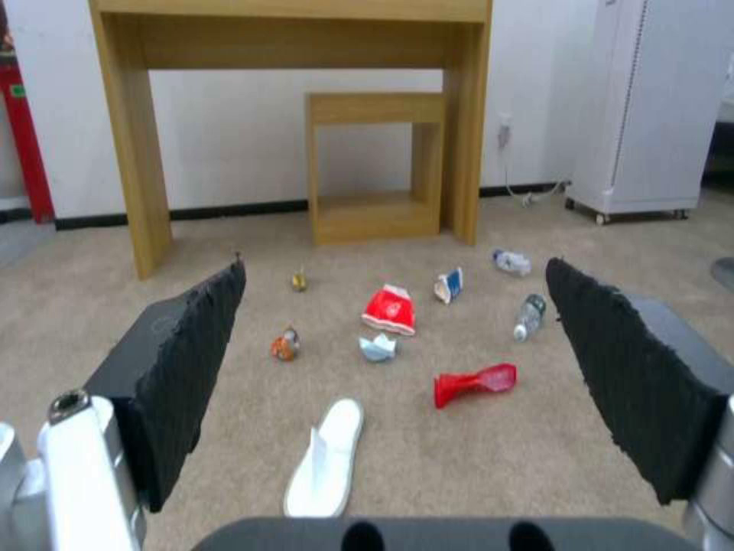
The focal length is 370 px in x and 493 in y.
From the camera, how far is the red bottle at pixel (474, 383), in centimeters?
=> roughly 83.5 cm
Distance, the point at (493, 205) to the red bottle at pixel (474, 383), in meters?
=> roughly 1.435 m
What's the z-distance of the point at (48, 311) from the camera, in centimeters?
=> roughly 116.1 cm
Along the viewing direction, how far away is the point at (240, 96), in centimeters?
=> roughly 182.1 cm
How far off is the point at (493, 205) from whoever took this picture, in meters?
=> roughly 2.099 m
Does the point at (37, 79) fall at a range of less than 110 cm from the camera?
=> nope
